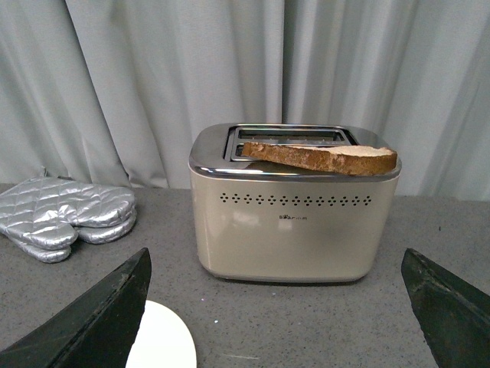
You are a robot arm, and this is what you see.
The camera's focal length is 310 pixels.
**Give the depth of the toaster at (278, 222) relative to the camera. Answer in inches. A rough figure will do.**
14 inches or so.

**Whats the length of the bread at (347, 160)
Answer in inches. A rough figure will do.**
around 5 inches

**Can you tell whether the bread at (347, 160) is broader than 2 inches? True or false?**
False

